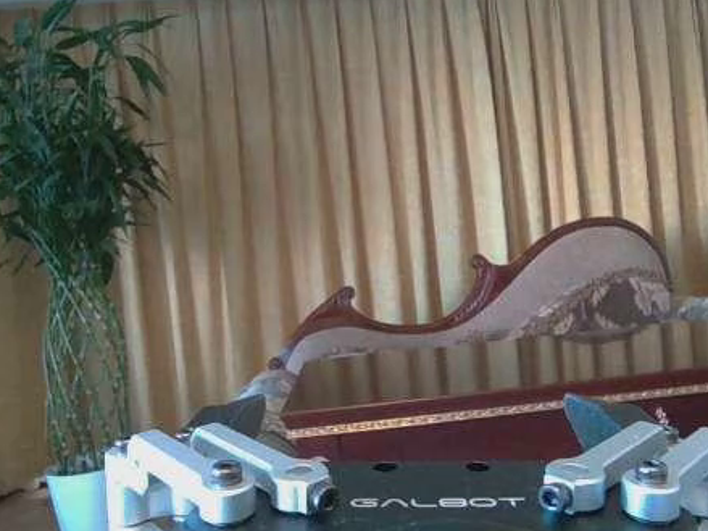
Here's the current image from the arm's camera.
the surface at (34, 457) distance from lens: 3140 millimetres
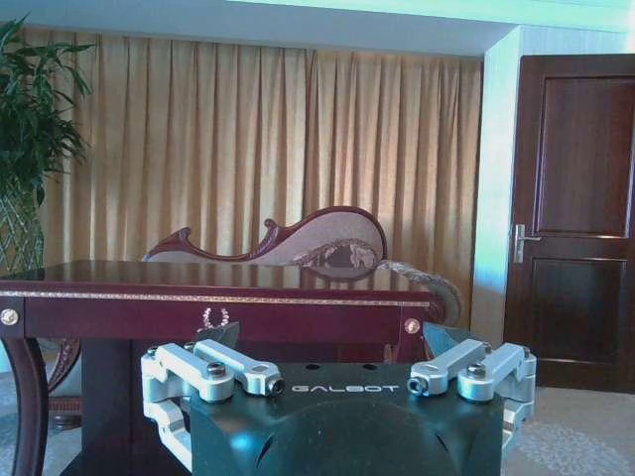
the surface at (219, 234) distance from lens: 3151 millimetres
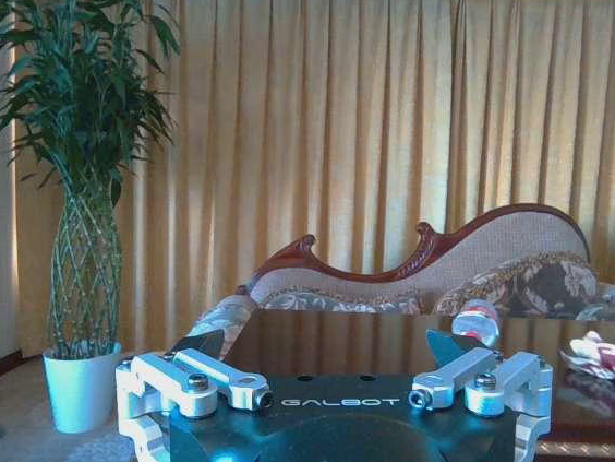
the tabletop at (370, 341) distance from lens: 739 millimetres
